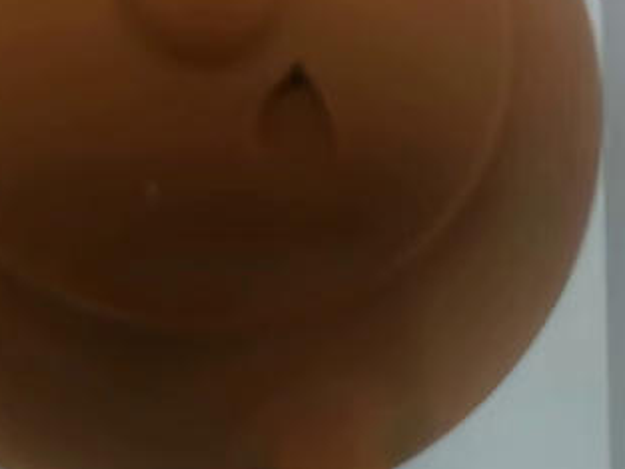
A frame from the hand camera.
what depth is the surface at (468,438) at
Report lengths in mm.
290 mm or so.
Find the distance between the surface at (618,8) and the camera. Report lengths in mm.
350 mm.
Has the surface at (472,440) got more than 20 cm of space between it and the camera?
Yes.
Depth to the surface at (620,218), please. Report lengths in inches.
14.4 in from the camera.
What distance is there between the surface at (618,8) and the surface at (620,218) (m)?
Approximately 0.062 m.
